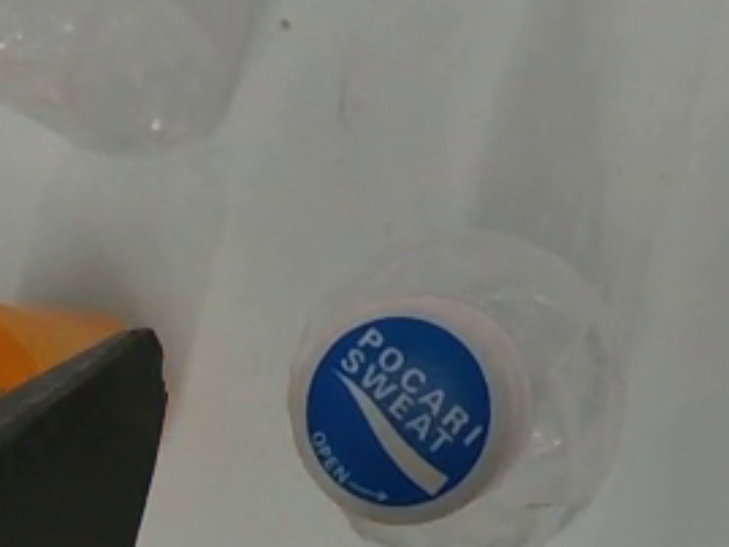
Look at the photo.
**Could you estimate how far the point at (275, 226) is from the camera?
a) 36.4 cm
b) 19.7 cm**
a

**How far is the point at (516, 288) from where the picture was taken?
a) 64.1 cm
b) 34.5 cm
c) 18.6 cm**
b

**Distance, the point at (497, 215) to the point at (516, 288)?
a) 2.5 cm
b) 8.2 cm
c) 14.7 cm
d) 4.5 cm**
a

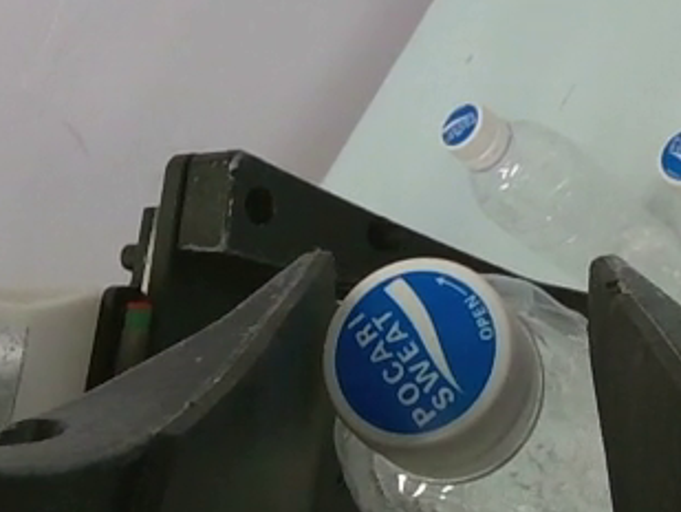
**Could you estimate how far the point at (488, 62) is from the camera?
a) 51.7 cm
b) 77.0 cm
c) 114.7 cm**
b

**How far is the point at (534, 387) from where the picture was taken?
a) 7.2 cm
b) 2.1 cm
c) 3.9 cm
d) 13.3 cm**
d

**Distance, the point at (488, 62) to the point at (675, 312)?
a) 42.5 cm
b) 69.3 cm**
b

